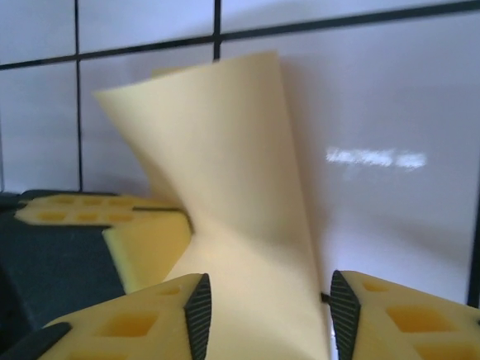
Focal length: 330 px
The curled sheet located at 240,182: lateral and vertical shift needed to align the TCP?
left 1.2 cm and up 0.9 cm
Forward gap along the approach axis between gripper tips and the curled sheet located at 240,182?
4.7 cm
